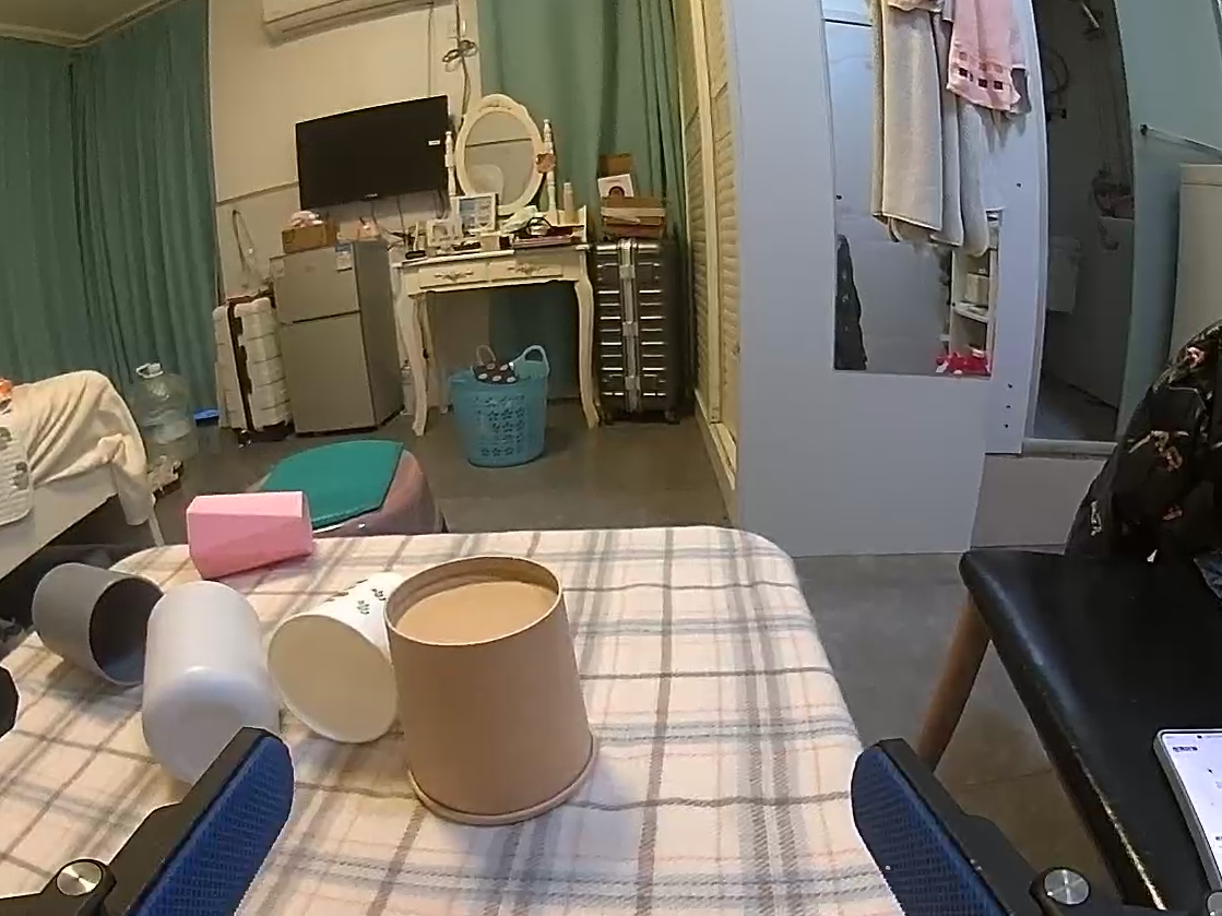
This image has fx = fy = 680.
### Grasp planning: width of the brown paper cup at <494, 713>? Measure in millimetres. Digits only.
74

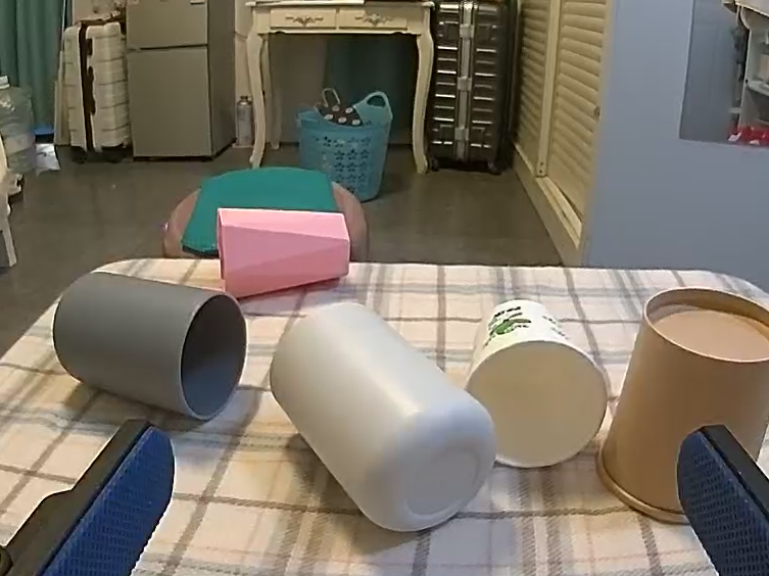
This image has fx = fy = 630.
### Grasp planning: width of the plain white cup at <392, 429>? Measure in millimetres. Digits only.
65

